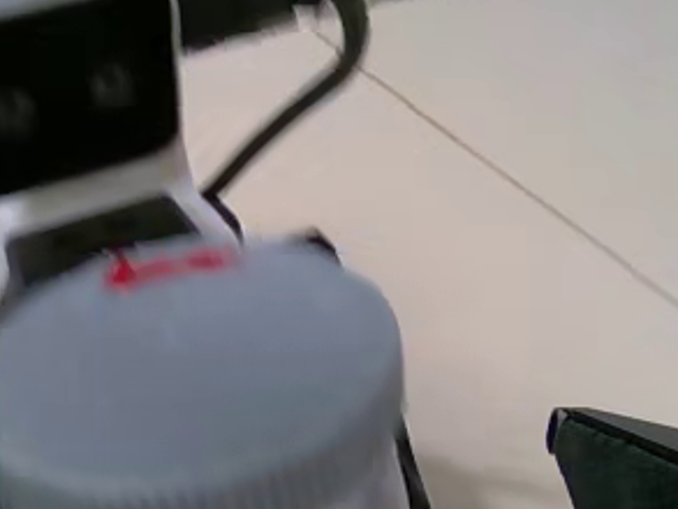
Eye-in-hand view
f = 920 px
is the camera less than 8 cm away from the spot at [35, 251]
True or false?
False

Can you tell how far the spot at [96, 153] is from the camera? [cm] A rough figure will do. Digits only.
16

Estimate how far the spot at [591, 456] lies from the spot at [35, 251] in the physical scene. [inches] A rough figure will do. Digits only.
4

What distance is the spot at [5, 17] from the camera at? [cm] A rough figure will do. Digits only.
14

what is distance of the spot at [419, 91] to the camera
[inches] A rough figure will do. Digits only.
24

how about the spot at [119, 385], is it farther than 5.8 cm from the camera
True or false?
True

